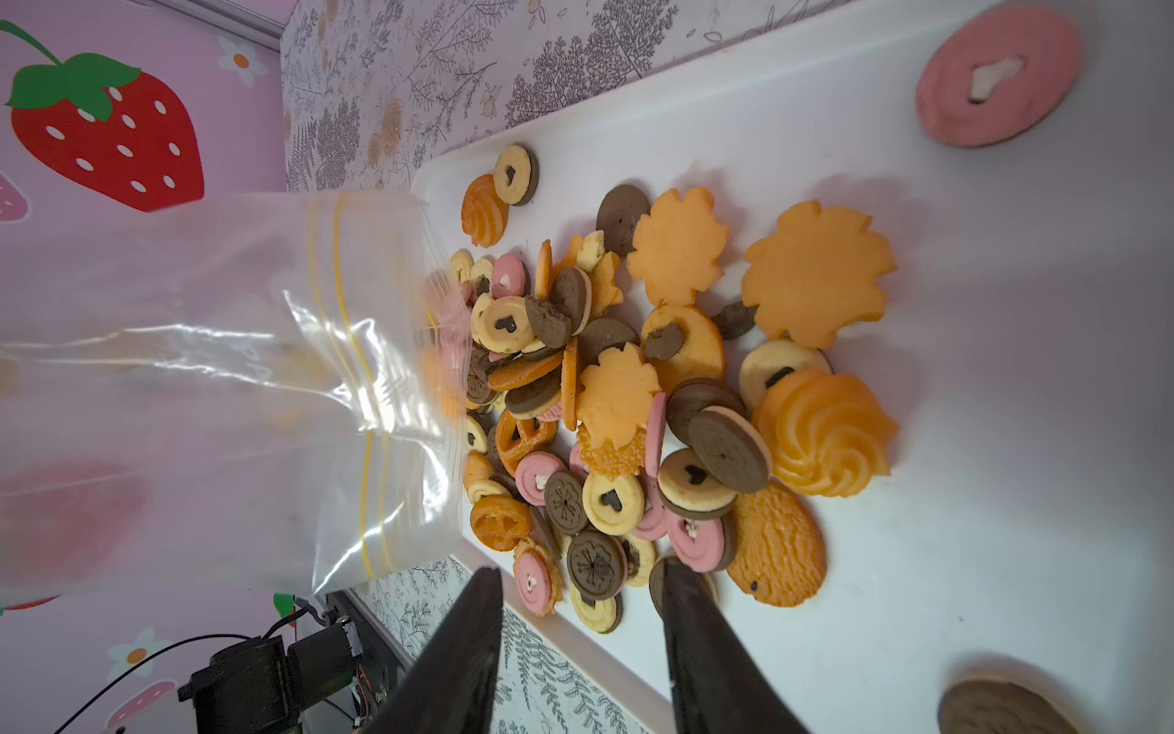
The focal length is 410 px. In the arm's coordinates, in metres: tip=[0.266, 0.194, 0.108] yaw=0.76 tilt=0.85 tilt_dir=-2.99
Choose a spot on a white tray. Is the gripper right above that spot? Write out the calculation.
White tray: pixel (1000, 559)
Going straight down, the gripper lands at: (719, 509)
Offset right in the image ~ 0.072 m
Offset up in the image ~ -0.002 m
Image right, in the arm's axes = (cos(yaw), sin(yaw)) = (cos(0.76), sin(0.76)) = (0.725, 0.689)
Image up, in the arm's axes = (-sin(yaw), cos(yaw)) = (-0.689, 0.725)
Move = offset right * image right + offset up * image up = 0.072 * (0.725, 0.689) + (-0.002) * (-0.689, 0.725) = (0.054, 0.048) m
Target = tip + move = (0.266, 0.194) + (0.054, 0.048) = (0.320, 0.242) m
Length of the move = sqrt(0.054**2 + 0.048**2) = 0.072 m
Lined up (within 0.02 m)? 0.072 >= 0.02, so no
